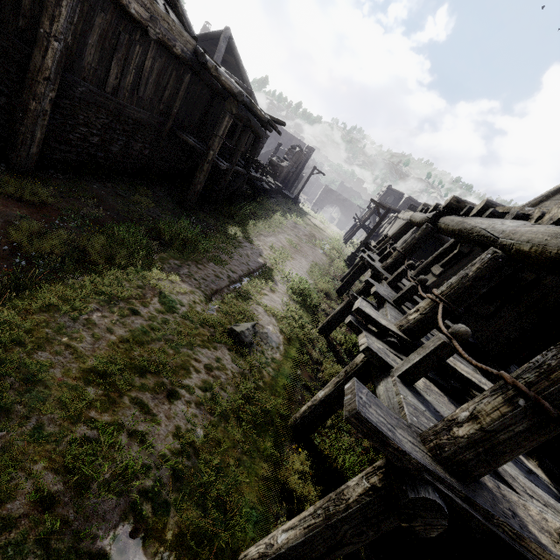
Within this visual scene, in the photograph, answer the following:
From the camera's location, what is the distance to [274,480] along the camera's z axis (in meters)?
4.41

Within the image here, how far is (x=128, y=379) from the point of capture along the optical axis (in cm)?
415

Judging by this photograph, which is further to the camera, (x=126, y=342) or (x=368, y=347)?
(x=126, y=342)

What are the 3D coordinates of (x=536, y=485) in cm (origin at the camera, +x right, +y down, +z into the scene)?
(273, 218, 297)

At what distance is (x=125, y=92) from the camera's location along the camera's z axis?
8.75 m

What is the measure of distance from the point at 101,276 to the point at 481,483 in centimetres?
650

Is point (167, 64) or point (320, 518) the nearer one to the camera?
point (320, 518)

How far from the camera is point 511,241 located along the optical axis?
359 centimetres

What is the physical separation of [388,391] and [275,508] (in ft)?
8.62

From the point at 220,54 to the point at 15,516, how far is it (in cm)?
2090

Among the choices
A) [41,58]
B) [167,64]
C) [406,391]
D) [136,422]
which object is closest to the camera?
[406,391]

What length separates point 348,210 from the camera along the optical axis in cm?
5134

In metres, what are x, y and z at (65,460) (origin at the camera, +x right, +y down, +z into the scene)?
(-2.30, 1.93, 3.00)

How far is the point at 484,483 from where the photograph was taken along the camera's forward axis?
7.30 ft

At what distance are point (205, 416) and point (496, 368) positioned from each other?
542 centimetres

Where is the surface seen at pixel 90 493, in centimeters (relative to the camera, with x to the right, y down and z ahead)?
(-187, 210, 276)

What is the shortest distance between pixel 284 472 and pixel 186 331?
9.88 feet

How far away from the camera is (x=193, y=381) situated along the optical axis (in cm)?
477

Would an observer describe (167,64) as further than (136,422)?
Yes

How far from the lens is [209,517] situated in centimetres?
332

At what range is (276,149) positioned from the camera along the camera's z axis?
32.6 metres

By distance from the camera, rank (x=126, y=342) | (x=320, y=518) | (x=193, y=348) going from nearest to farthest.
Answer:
(x=320, y=518) < (x=126, y=342) < (x=193, y=348)

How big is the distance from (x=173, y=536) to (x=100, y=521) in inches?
29.9
